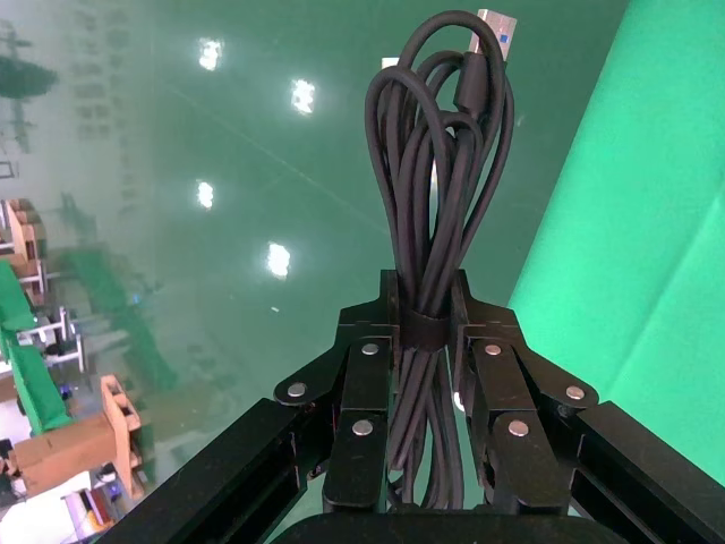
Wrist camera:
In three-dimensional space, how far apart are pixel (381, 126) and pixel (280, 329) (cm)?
66.4cm.

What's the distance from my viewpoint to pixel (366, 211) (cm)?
58.3cm.

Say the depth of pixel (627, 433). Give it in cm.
9.1cm.

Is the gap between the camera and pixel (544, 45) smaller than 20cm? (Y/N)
N.

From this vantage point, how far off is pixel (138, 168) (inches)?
41.5in.

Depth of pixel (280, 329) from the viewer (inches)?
31.2in.

